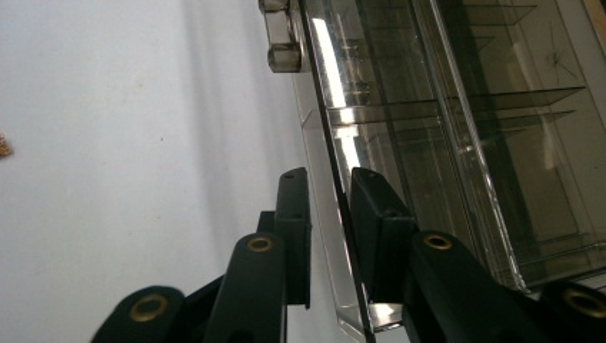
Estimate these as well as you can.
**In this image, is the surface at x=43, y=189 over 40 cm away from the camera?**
no

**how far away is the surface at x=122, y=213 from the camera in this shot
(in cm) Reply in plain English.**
The surface at x=122, y=213 lies at roughly 17.3 cm from the camera.

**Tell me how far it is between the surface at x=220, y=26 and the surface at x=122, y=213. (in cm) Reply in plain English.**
As the crow flies, the surface at x=220, y=26 to the surface at x=122, y=213 is 13.5 cm.

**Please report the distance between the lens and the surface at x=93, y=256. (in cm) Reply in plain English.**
From the viewpoint of this photo, the surface at x=93, y=256 is 16.5 cm away.

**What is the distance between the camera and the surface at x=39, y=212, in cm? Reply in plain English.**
The z-distance from the camera to the surface at x=39, y=212 is 16.5 cm.

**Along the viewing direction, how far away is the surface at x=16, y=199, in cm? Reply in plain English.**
From where the picture was taken, the surface at x=16, y=199 is about 16.4 cm away.

